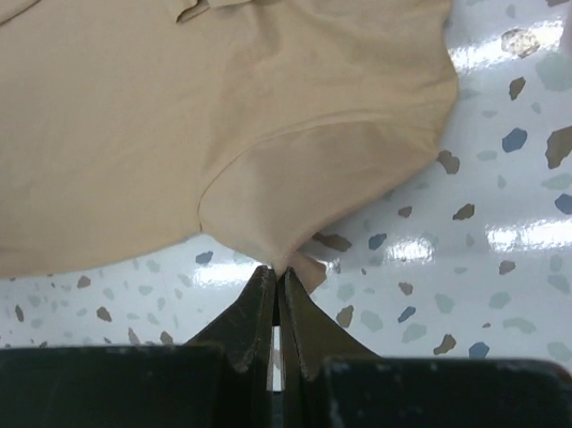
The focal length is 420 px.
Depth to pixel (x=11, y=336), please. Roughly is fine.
Roughly 0.48 m from the viewpoint.
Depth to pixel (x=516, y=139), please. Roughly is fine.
Roughly 0.26 m from the viewpoint.
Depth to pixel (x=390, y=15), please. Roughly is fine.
Roughly 0.27 m from the viewpoint.
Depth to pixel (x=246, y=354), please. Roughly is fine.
Roughly 0.07 m from the viewpoint.
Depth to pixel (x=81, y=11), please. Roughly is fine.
Roughly 0.36 m from the viewpoint.
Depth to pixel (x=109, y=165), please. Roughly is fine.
Roughly 0.38 m from the viewpoint.
